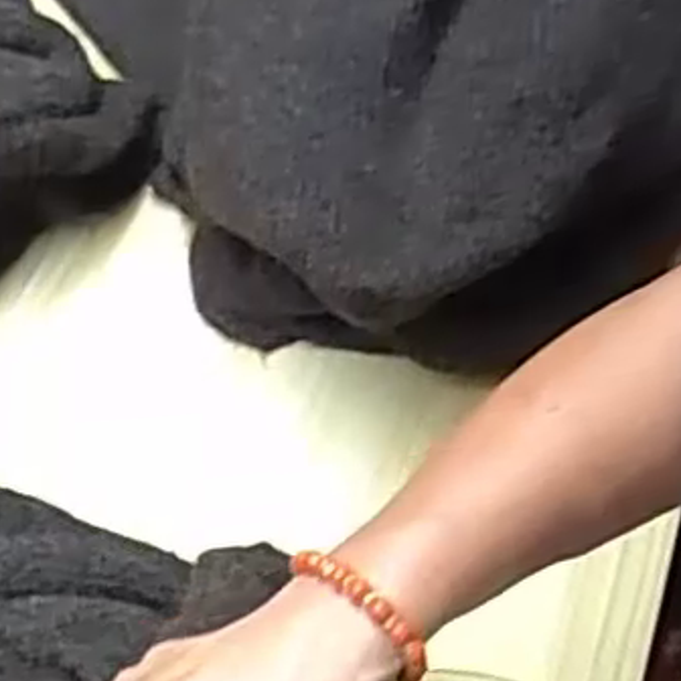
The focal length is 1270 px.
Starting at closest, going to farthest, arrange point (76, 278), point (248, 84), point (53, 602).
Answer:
point (53, 602), point (248, 84), point (76, 278)

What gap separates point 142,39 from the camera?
86.7cm

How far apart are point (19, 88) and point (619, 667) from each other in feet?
1.502

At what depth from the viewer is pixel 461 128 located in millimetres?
672

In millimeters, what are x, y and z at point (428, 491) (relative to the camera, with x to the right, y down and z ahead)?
(30, 52, 437)

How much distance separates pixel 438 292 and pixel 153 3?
0.361 metres

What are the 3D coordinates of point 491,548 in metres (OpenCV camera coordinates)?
(0.050, 0.070, 0.431)

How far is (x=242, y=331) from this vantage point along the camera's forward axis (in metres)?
0.783

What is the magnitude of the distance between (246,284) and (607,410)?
361mm

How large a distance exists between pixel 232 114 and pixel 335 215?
9.3 cm

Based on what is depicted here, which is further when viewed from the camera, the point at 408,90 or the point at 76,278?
the point at 76,278

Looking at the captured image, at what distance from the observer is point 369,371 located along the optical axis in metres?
0.764

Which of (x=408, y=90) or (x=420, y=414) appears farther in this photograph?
(x=420, y=414)

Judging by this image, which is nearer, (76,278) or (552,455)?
(552,455)

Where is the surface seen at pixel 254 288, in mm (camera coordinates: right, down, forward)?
(-52, -31, 760)

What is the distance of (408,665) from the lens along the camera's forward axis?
408 millimetres

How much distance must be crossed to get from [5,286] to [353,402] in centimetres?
22.5

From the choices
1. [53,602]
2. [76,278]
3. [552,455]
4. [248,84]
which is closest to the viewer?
[552,455]

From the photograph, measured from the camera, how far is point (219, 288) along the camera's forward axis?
0.768 m

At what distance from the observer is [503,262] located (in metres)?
0.662

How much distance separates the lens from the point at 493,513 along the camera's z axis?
17.01 inches

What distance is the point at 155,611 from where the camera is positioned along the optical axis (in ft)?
2.119
